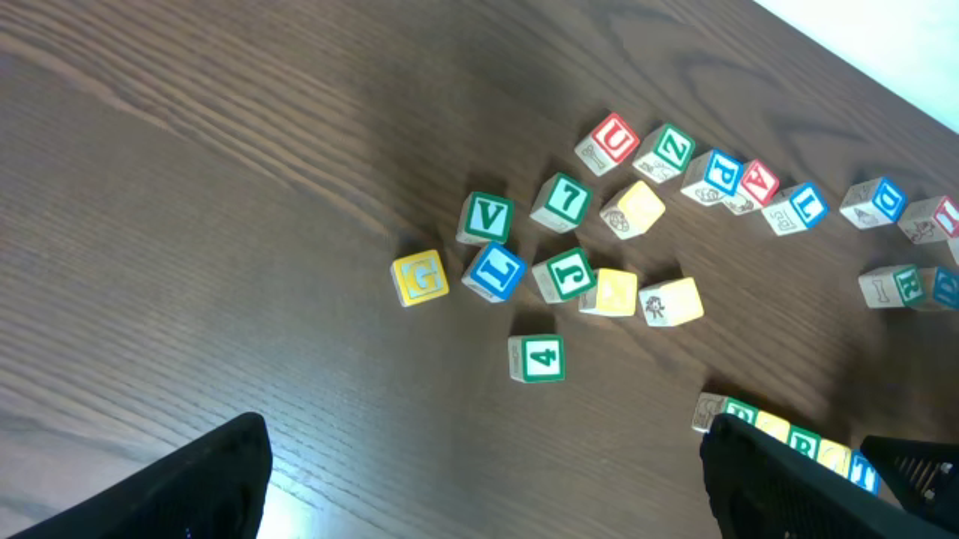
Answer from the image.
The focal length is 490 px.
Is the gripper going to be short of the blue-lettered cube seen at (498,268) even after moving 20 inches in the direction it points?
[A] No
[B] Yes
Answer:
[A] No
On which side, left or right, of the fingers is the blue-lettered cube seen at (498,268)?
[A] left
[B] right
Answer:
[B] right
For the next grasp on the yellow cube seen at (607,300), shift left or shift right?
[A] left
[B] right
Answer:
[B] right
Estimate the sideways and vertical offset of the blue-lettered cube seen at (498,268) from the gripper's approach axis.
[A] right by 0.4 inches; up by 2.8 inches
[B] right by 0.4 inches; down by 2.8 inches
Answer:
[B] right by 0.4 inches; down by 2.8 inches
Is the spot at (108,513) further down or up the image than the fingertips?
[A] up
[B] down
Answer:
[B] down
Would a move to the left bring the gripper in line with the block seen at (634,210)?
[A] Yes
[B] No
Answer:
[B] No
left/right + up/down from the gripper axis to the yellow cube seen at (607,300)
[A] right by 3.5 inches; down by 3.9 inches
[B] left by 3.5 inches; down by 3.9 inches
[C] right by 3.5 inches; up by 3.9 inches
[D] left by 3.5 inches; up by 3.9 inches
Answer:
[A] right by 3.5 inches; down by 3.9 inches
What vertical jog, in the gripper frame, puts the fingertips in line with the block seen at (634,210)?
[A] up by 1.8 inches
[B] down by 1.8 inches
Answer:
[B] down by 1.8 inches
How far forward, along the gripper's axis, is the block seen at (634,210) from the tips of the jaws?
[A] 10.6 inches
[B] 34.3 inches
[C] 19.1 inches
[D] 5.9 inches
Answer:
[A] 10.6 inches
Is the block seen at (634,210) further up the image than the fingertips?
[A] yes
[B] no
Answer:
[A] yes
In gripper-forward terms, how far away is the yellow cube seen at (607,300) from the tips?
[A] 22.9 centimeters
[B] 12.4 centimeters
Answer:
[A] 22.9 centimeters
